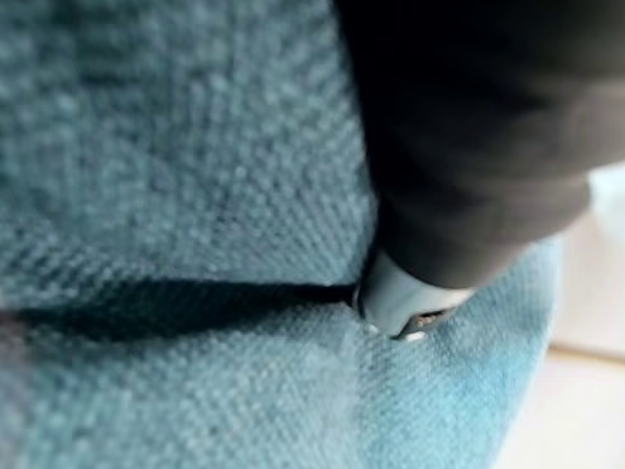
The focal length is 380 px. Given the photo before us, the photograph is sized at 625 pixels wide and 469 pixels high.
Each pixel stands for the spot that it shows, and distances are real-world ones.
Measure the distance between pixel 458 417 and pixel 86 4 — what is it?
0.120m

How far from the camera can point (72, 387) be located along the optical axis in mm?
61

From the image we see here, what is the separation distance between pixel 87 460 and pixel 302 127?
6.4 centimetres

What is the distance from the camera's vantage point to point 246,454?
0.077 m

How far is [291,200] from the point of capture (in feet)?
0.230

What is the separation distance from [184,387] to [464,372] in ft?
0.262

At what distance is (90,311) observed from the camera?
0.065 metres

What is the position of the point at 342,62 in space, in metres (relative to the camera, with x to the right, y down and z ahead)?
(0.005, -0.027, 0.062)

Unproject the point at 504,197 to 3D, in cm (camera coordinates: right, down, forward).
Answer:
(3.2, -0.6, 6.3)

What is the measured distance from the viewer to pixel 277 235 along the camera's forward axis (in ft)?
0.240

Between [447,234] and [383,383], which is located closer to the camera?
[447,234]

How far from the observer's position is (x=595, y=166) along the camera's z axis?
0.194ft

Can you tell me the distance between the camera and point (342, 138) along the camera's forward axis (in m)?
0.066

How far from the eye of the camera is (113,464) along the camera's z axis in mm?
64

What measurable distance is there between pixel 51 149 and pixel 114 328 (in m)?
0.030

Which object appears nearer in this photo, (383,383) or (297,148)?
(297,148)

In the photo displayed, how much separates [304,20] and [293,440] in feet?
0.267

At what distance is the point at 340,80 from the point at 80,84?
1.42 inches

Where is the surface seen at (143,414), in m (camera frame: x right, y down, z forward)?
(-0.029, 0.031, 0.067)

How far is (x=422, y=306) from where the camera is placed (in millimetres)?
81

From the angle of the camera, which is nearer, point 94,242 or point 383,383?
point 94,242
